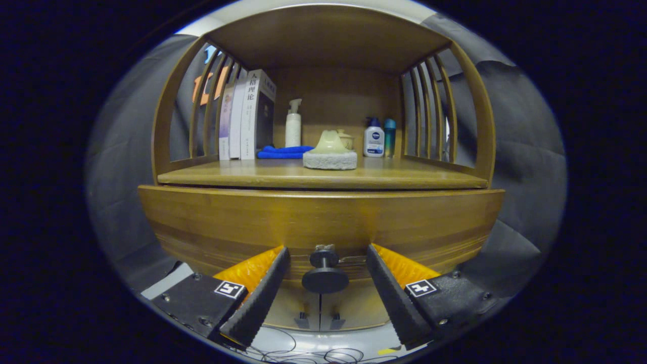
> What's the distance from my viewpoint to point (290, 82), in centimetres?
41.9 cm
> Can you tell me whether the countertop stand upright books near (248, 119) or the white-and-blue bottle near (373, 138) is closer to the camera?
the countertop stand upright books
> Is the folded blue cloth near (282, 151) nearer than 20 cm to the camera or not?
no
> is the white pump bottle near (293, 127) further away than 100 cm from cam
no
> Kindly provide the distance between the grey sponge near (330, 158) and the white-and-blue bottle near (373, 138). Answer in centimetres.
31.3 cm
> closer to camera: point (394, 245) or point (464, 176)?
point (394, 245)
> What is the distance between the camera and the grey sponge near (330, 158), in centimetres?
19.0 cm
